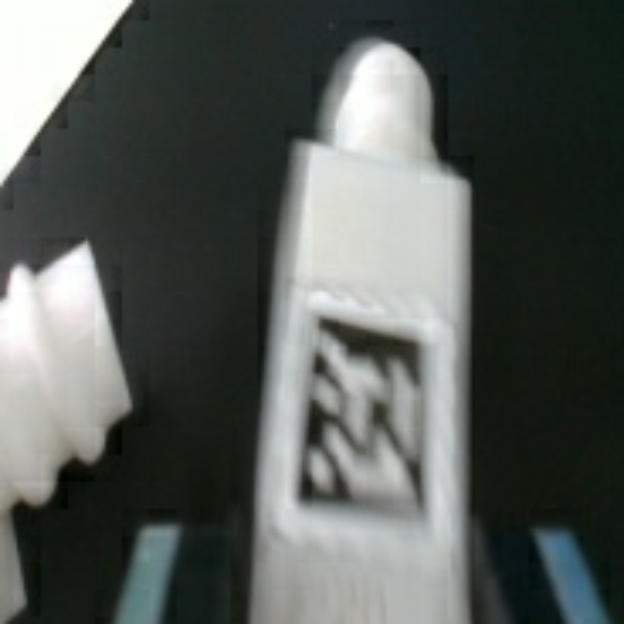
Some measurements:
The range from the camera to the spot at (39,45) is 152 mm.
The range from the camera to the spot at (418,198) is 98 mm.
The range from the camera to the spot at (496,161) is 146 mm.
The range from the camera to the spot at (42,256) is 129 mm.
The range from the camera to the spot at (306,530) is 88 mm.
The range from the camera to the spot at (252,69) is 153 mm.
